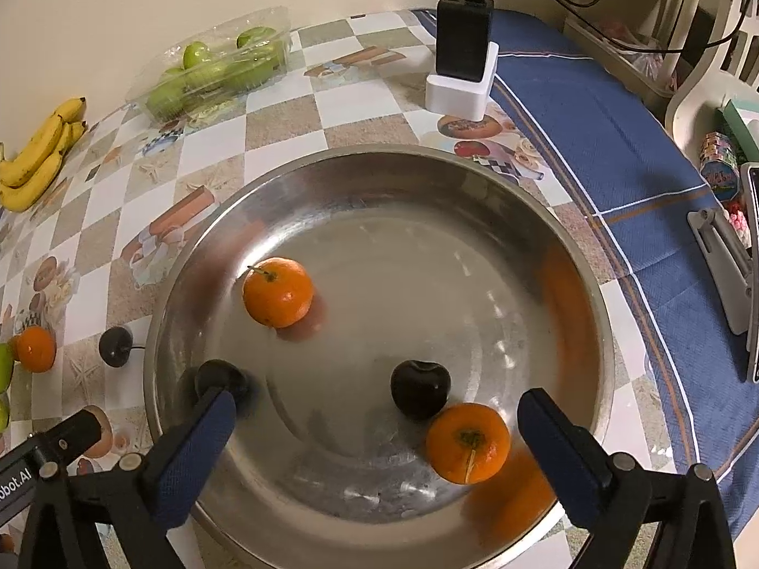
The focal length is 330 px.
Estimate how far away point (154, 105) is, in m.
0.253
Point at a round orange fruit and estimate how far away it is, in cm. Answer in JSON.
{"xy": [467, 442], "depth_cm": 12.0}
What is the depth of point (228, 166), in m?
0.236
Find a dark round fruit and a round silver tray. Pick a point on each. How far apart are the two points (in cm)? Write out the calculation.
Dark round fruit: at (419, 383), depth ~ 14.1 cm
Round silver tray: at (428, 258), depth ~ 18.7 cm
Offset across the image ~ 6.0 cm
Depth offset = 18.7 - 14.1 = 4.6 cm
Straight-line distance = sqrt(offset across the image**2 + depth offset**2) = sqrt(6.0**2 + 4.6**2) = 7.6 cm
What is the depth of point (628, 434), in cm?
13.5
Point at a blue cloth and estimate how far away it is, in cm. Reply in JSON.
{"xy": [613, 157], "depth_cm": 21.1}
